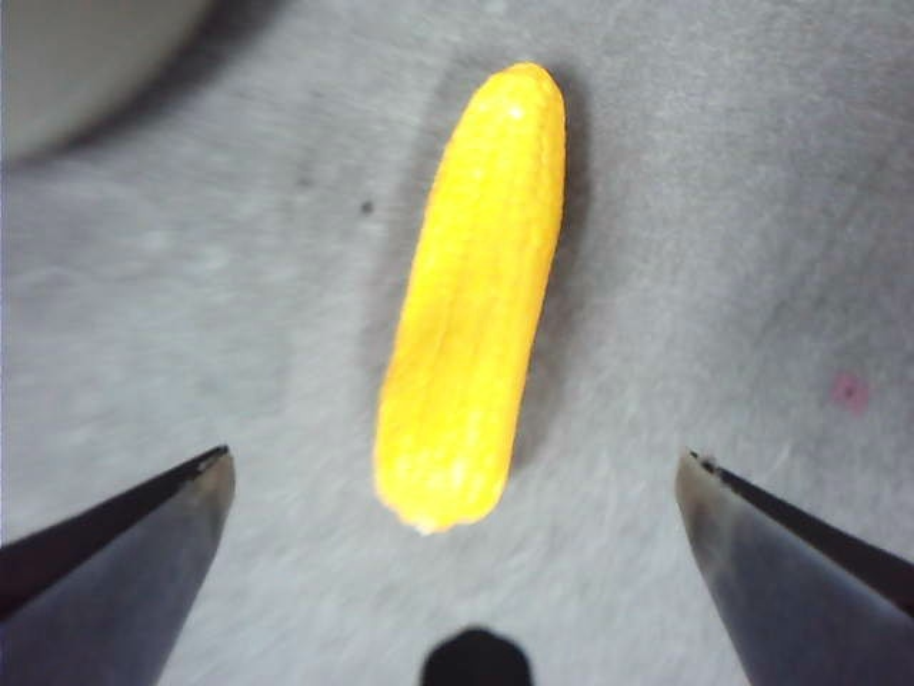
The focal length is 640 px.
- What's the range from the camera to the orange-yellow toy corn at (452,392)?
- 0.175 metres
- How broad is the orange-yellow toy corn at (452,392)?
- 0.039 metres
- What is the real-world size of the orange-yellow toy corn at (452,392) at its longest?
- 0.137 metres
